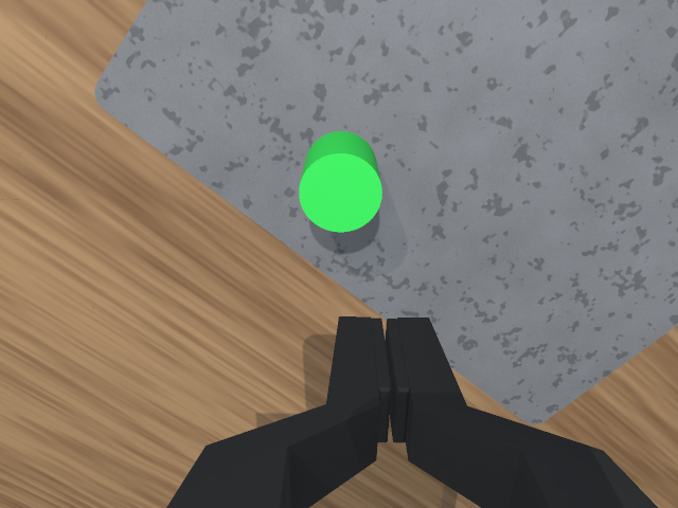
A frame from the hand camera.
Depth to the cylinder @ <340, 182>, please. It's about 194 mm away.
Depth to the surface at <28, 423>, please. It's about 297 mm away.
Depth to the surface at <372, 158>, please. It's about 206 mm away.
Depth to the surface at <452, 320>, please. It's about 263 mm away.
